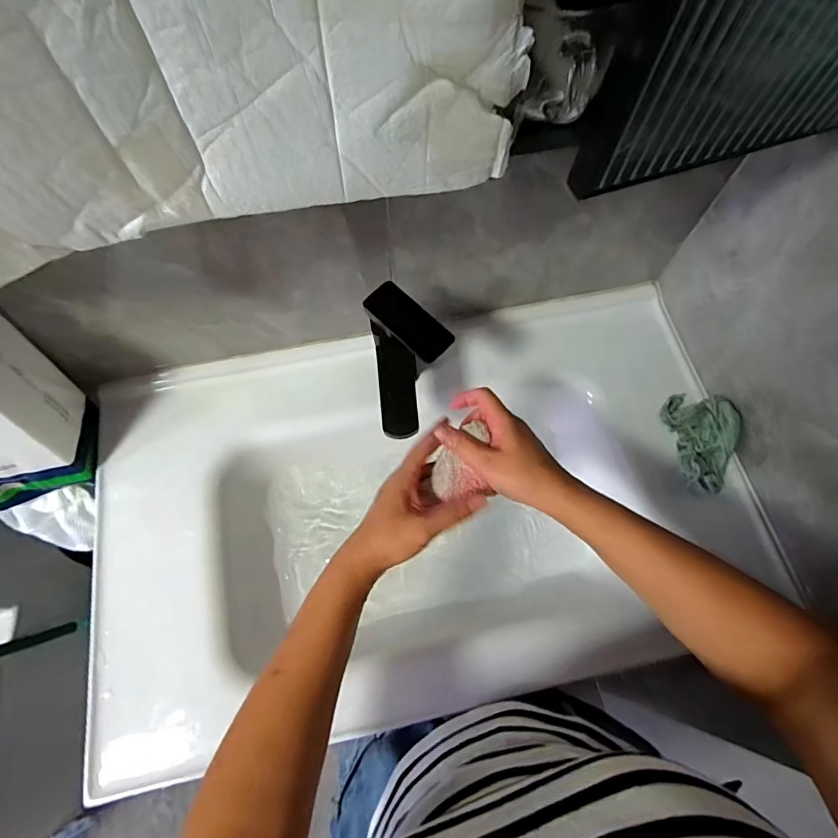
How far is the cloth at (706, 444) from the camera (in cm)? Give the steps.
Edge pixels: (713, 396), (713, 493)
Real size ≈ 12.2 cm
Size in the image = 493 - 396 = 97 px
Focal length ≈ 470 px
Depth = focal length · real size / size in the image = 470 · 12.2 / 97 = 59.1 cm
